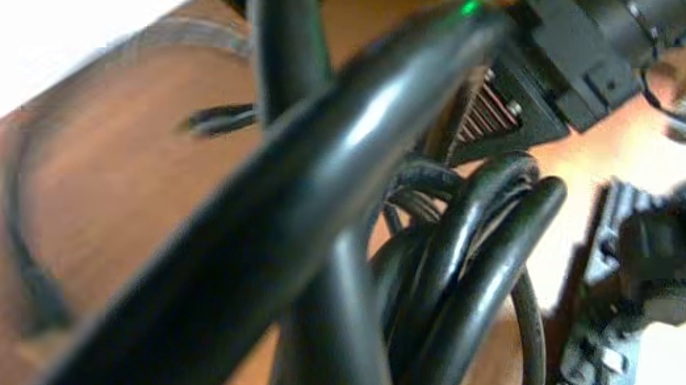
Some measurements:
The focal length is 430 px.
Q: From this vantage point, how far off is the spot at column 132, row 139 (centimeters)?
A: 56.9 cm, roughly.
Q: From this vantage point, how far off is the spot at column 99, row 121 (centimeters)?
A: 58.3 cm, roughly.
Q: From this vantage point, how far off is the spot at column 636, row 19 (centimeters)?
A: 17.3 cm, roughly.
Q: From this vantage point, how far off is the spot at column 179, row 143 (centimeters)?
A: 56.9 cm, roughly.
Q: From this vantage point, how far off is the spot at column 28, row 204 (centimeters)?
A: 50.3 cm, roughly.
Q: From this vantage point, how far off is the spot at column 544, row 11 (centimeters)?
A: 16.8 cm, roughly.
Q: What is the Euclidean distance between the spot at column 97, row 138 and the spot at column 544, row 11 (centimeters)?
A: They're about 56.3 cm apart.
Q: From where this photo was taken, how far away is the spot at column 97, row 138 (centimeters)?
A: Approximately 56.5 cm.
